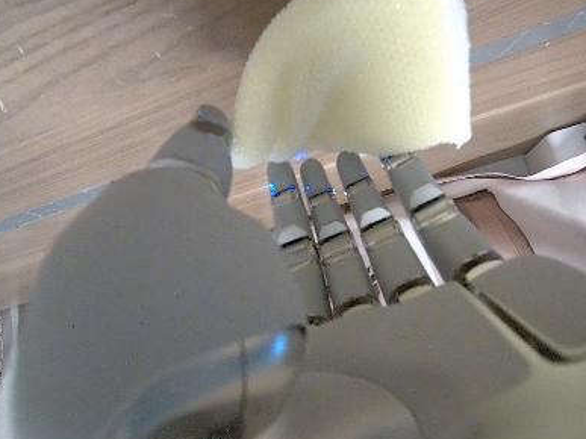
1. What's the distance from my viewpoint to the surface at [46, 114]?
18.3 cm.
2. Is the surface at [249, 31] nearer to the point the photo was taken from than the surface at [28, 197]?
Yes.
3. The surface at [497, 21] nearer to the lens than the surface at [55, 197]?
Yes.
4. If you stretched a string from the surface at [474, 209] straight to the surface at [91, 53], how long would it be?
39.8 cm.
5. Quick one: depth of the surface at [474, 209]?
39.8 cm.
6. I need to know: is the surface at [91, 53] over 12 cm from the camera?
Yes.
